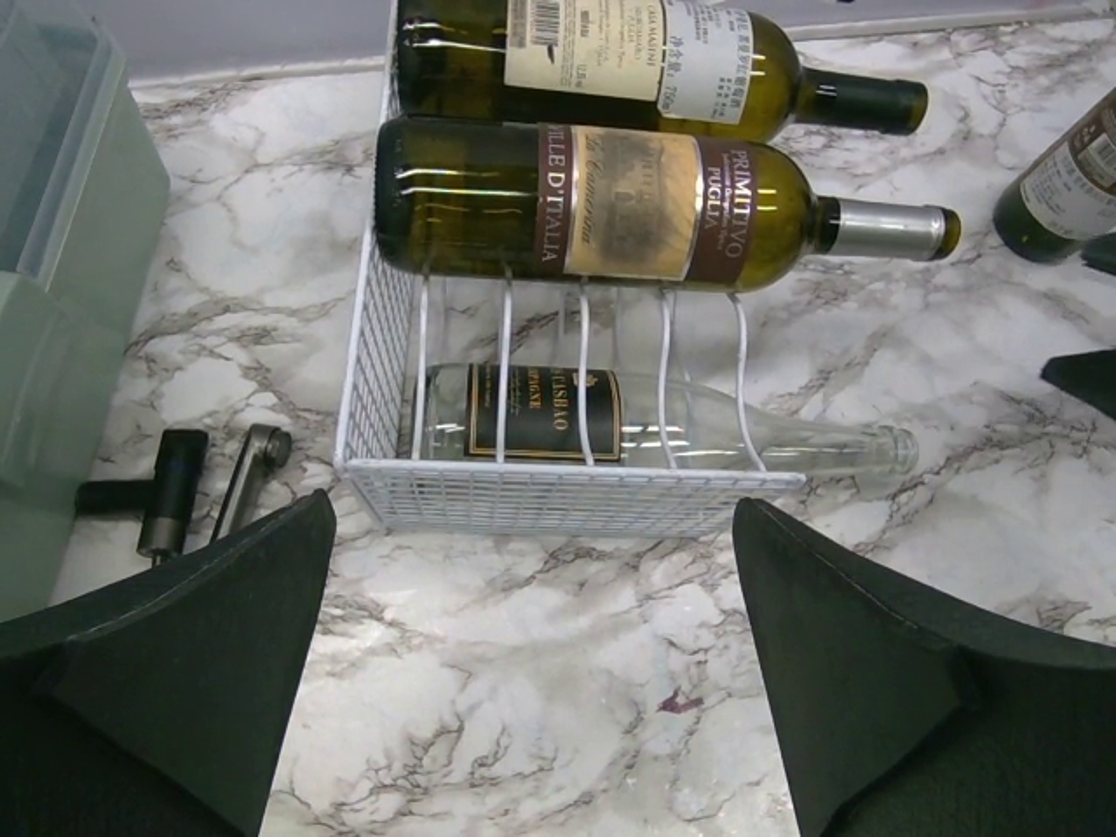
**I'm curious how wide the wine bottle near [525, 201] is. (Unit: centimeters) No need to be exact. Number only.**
7

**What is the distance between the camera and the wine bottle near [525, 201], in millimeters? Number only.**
300

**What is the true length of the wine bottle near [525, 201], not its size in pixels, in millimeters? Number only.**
290

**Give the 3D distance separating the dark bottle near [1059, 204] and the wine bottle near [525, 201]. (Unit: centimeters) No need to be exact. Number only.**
42

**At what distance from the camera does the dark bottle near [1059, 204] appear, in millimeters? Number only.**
483

